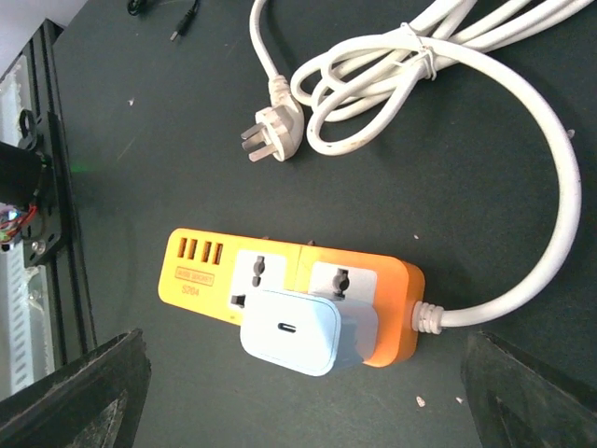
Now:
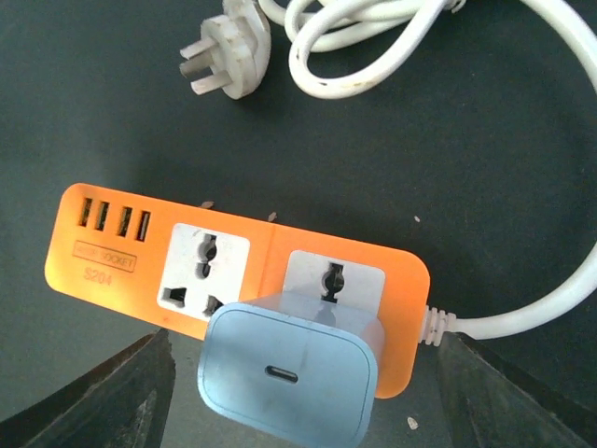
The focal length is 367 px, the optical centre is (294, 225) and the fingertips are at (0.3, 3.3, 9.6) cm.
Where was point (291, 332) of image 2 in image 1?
[292, 301]
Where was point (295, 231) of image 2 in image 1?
[315, 249]
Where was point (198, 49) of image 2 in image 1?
[253, 131]
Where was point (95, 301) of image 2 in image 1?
[188, 307]
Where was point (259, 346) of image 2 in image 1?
[275, 311]
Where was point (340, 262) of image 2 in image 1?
[345, 268]
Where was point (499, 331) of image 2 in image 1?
[478, 318]
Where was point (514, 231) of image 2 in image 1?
[492, 240]
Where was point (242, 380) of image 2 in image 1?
[265, 333]
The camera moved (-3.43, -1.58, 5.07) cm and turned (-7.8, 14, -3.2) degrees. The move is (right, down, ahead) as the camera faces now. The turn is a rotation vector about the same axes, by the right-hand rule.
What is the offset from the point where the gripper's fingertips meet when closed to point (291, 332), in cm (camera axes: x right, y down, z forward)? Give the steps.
Match in image 1: (292, 301)
Lens distortion: small
With the camera's turn undone = (292, 301) rotated by (7.8, -14, 3.2) degrees = (198, 249)
Parallax in x = 198 - 291 = -93 px
Pixels from centre = 198 - 294 = -96 px
Depth = (focal length * move right - pixels from centre * move ahead) / parallax = (367 * (-3.43) - (-96) * 5.07) / (-93) = (-1258.81 - (-486.72)) / (-93) = -772.09 / (-93) = 8.3 cm
Right of the camera = (x - centre x) * depth / focal length = (291 - 294) * 8.3 / 367 = -0.1 cm
Down from the camera = (y - centre y) * depth / focal length = (332 - 225) * 8.3 / 367 = 2.4 cm
From the fingertips = (right, down, depth) - fingertips = (-0.1, 2.4, 8.3) - (0.3, 3.3, 9.6) = (-0.4, -0.9, -1.3) cm
Is that point where the fingertips would close? maybe
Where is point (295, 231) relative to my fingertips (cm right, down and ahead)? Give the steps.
Match in image 1: (315, 249)
Lens distortion: small
With the camera's turn undone = (315, 249) rotated by (7.8, -14, 3.2) degrees = (224, 197)
Parallax in x = 224 - 295 = -71 px
Pixels from centre = 224 - 294 = -70 px
Depth = (focal length * move right - pixels from centre * move ahead) / parallax = (367 * (-3.43) - (-70) * 5.07) / (-71) = (-1258.81 - (-354.9)) / (-71) = -903.91 / (-71) = 12.7 cm
Right of the camera = (x - centre x) * depth / focal length = (295 - 294) * 12.7 / 367 = 0.0 cm
Down from the camera = (y - centre y) * depth / focal length = (231 - 225) * 12.7 / 367 = 0.2 cm
From the fingertips = (right, down, depth) - fingertips = (0.0, 0.2, 12.7) - (0.3, 3.3, 9.6) = (-0.3, -3.1, 3.1) cm
Is that point where the fingertips would close? no
